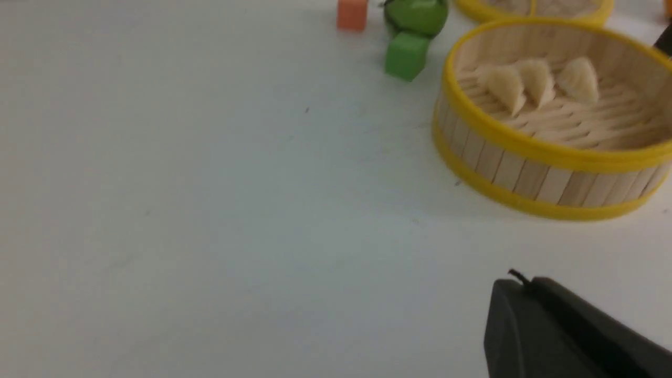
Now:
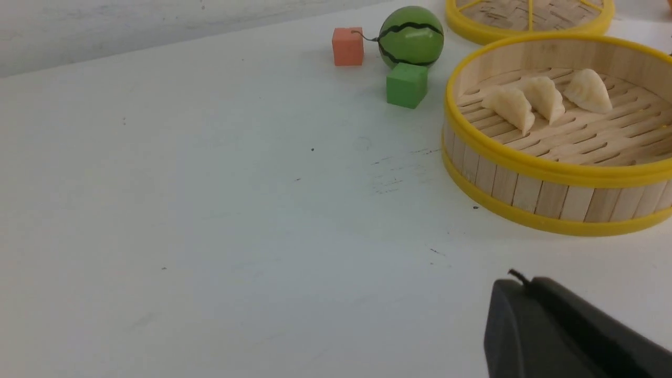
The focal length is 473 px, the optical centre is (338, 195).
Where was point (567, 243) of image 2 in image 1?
[540, 222]
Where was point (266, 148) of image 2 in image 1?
[262, 103]
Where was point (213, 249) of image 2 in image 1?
[204, 194]
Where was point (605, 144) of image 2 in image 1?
[587, 133]
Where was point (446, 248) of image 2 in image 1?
[427, 215]
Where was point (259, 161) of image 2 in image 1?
[254, 114]
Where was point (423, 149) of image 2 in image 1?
[416, 121]
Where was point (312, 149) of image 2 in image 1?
[307, 108]
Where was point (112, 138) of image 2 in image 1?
[106, 75]
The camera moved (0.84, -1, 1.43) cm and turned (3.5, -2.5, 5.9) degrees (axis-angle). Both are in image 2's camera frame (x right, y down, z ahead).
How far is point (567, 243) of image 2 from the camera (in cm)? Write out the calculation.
In image 1: (540, 222)
Lens distortion: small
Without the rotation = (540, 222) rotated by (-3.5, 2.5, -5.9) degrees = (569, 229)
Parallax in y = 229 - 243 = -14 px
Pixels from centre = 229 - 195 = 34 px
Depth = (focal length × move down - pixels from centre × move ahead) / parallax = (473 × (-1) - 34 × 1.43) / (-14) = (-473 - 48.62) / (-14) = -521.62 / (-14) = 37.3 cm
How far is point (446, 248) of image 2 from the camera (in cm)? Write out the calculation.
In image 1: (427, 215)
Lens distortion: small
Without the rotation = (427, 215) rotated by (-3.5, 2.5, -5.9) degrees = (452, 234)
Parallax in y = 234 - 248 = -14 px
Pixels from centre = 234 - 195 = 39 px
Depth = (focal length × move down - pixels from centre × move ahead) / parallax = (473 × (-1) - 39 × 1.43) / (-14) = (-473 - 55.77) / (-14) = -528.77 / (-14) = 37.8 cm
